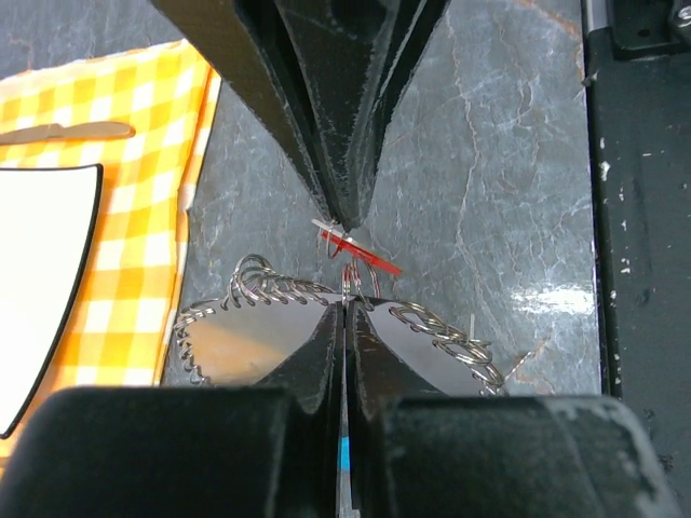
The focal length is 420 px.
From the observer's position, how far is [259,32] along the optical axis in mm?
66

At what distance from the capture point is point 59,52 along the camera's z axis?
455 millimetres

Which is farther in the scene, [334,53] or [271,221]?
[271,221]

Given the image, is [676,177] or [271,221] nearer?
[676,177]

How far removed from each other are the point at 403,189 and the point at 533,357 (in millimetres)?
128

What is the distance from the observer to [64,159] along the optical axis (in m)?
0.394

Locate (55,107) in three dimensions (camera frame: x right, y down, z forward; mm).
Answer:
(-298, -154, 421)

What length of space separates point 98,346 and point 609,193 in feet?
1.172

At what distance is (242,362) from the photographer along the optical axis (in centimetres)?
17.5

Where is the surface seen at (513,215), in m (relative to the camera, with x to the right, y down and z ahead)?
(0.096, -0.027, 0.250)

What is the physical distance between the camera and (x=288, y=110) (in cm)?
8.2

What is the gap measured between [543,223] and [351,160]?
186mm

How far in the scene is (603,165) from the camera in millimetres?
241

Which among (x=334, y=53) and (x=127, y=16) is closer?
(x=334, y=53)

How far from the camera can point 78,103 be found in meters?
0.410

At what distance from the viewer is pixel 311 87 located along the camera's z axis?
2.92 inches

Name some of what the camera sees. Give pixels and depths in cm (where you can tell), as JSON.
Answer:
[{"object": "red key", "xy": [362, 254]}, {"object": "checked cloth", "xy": [130, 161], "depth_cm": 36.4}, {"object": "keyring", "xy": [270, 289]}]

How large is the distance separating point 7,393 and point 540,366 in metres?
0.368
